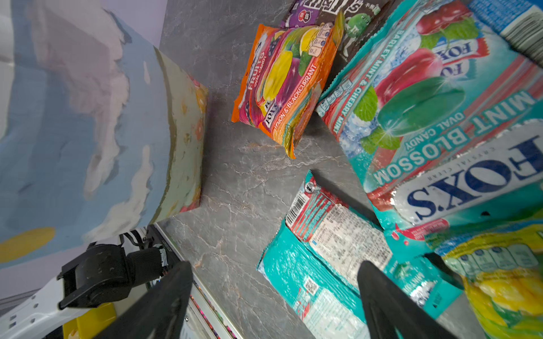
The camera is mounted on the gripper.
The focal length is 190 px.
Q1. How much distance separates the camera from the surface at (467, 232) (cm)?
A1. Maybe 12.9 centimetres.

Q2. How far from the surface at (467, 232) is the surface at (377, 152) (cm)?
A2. The distance is about 7.5 centimetres.

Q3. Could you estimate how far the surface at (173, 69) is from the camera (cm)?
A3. Depth: 24.4 centimetres.

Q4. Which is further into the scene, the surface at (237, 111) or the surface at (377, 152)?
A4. the surface at (237, 111)

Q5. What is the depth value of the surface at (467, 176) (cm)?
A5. The depth is 12.8 centimetres.

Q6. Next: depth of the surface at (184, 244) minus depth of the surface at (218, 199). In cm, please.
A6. Around 5.6 centimetres, I think.

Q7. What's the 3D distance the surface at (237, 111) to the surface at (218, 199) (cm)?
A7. My estimate is 14.3 centimetres.

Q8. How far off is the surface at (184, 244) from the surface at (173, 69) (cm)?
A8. Roughly 30.0 centimetres.

